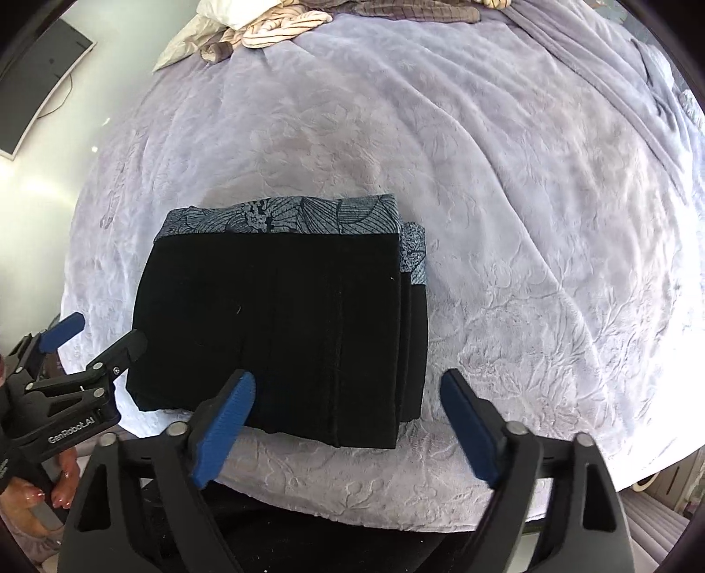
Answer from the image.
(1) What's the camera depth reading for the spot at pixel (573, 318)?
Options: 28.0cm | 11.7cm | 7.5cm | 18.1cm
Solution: 18.1cm
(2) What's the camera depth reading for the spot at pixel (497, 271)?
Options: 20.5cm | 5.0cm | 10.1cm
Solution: 20.5cm
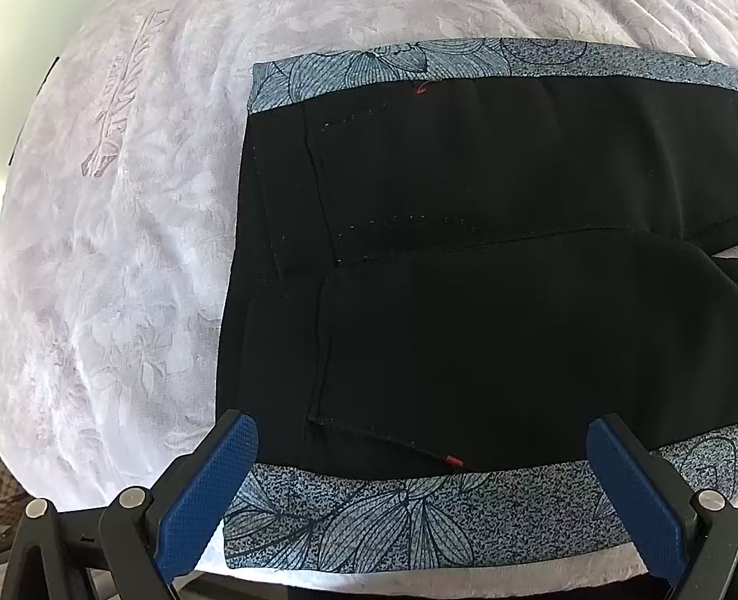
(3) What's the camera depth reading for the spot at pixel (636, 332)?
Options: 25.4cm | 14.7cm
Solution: 14.7cm
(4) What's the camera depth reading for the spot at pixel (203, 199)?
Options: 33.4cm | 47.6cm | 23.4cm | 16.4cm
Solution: 23.4cm
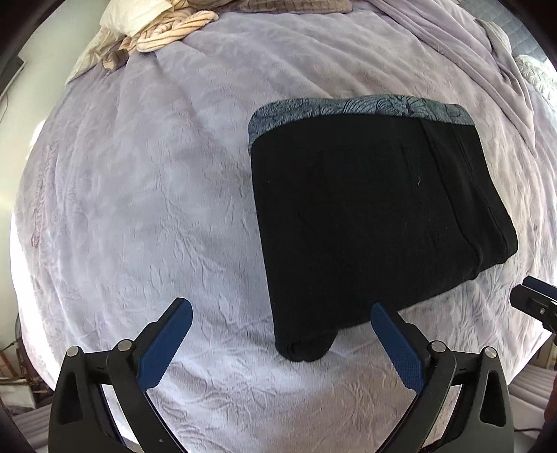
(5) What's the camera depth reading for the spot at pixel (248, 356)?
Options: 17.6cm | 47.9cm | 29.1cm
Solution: 17.6cm
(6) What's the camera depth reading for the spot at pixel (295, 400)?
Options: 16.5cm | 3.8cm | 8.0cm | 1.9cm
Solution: 16.5cm
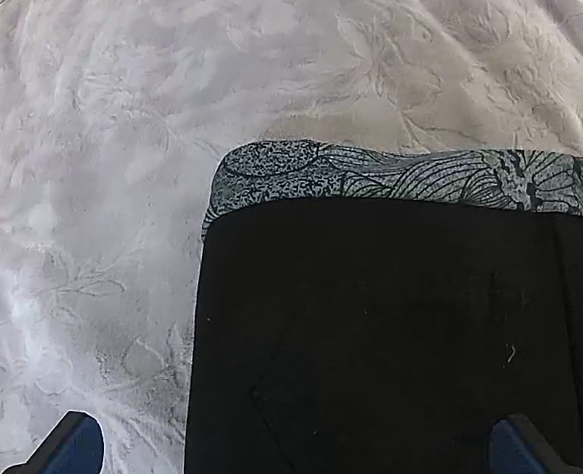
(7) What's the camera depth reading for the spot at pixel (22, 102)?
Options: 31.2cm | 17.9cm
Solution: 31.2cm
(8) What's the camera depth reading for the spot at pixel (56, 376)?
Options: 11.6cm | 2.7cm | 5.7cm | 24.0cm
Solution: 24.0cm
